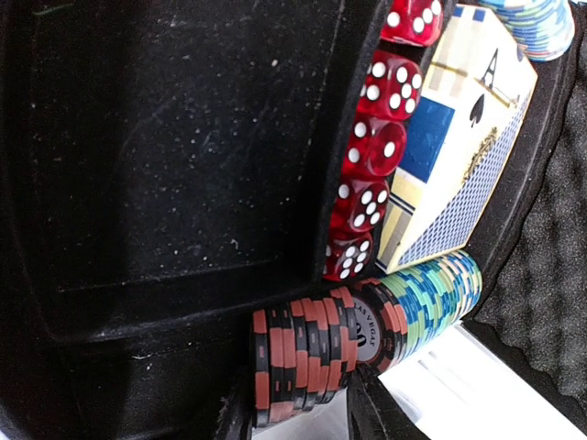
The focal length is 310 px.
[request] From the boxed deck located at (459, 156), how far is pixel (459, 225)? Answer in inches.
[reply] About 1.7 in apart.
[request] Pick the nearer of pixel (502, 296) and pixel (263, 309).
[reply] Looks like pixel (263, 309).
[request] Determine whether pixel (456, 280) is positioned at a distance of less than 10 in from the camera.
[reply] Yep
